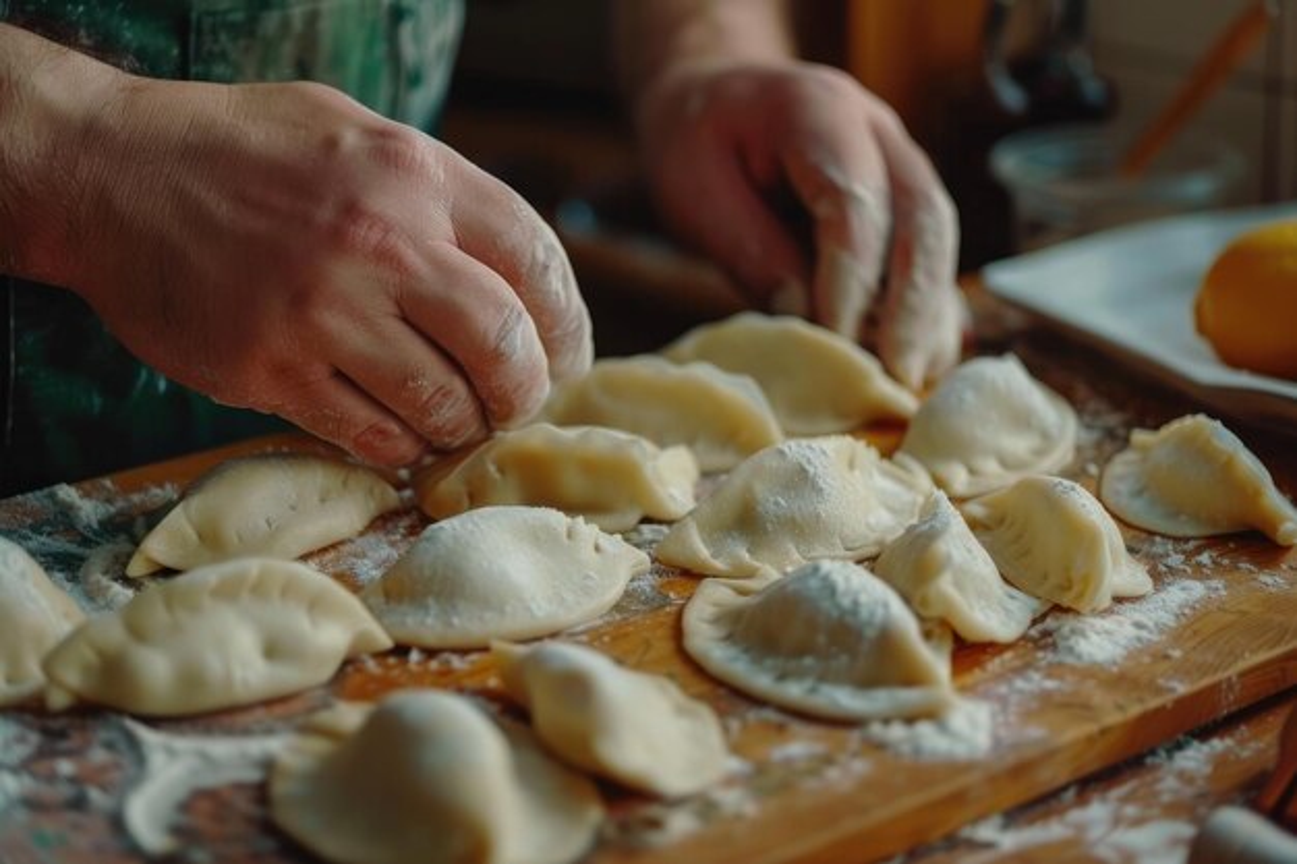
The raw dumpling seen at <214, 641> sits 26.1 inches from the camera.
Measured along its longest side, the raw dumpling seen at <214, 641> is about 3.3 inches.
